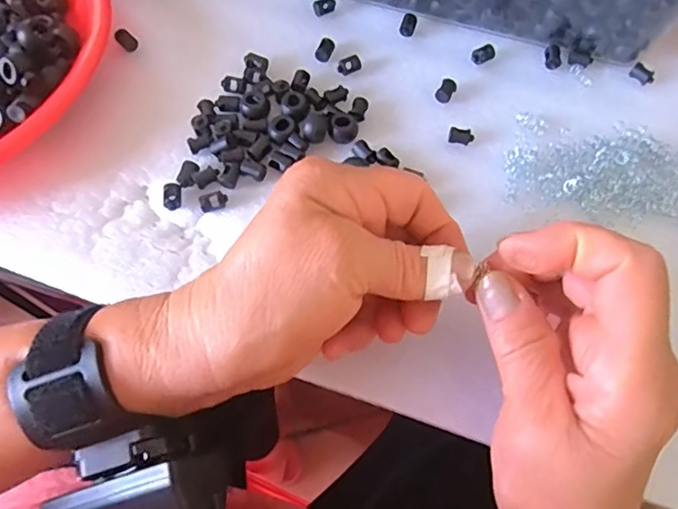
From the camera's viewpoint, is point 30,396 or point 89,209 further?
point 89,209

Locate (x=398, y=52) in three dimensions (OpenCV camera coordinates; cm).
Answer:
(3.9, -13.3, 35.9)

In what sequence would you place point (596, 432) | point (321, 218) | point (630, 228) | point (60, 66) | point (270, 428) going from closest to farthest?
1. point (596, 432)
2. point (321, 218)
3. point (630, 228)
4. point (60, 66)
5. point (270, 428)

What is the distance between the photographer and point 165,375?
201 millimetres

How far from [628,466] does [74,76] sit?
0.328 m

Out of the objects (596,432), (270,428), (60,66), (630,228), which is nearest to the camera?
(596,432)

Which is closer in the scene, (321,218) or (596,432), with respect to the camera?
(596,432)

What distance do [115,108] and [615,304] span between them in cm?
30.9

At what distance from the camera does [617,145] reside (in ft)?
1.035

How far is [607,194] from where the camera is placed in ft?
0.990

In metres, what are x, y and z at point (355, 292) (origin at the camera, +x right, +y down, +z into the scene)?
(0.006, 0.014, 0.203)

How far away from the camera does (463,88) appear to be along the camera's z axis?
34.1 cm

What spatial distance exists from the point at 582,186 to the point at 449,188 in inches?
2.98

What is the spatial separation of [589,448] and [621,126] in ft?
0.741

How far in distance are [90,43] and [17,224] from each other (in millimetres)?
112

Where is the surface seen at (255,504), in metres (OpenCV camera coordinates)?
(-0.065, 0.196, 0.433)

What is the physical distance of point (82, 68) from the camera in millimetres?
322

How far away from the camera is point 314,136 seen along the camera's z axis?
319 mm

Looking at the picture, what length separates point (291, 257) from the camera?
0.640 feet

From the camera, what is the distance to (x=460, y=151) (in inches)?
12.68

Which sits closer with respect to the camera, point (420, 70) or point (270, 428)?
point (420, 70)

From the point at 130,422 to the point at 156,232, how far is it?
0.126m

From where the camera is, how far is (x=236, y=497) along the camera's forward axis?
43.6 centimetres
